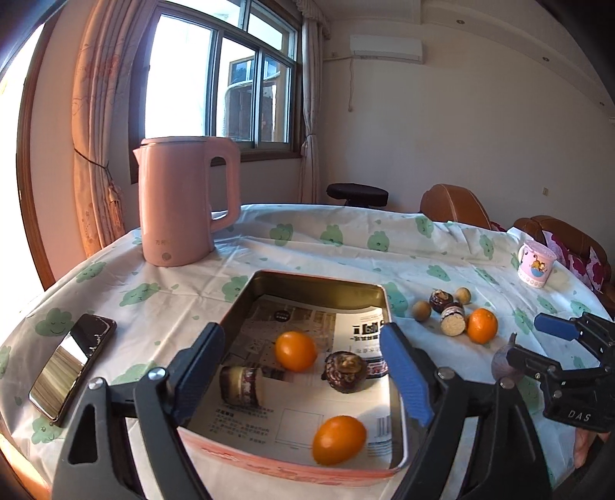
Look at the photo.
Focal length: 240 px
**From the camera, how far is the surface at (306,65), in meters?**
1.690 meters

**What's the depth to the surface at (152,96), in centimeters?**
79.0 centimeters

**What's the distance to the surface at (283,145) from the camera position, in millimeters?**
2057 millimeters

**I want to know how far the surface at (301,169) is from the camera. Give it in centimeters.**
229.7 centimeters

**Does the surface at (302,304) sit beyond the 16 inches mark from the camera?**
nope

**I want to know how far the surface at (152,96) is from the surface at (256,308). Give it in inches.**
49.6 inches

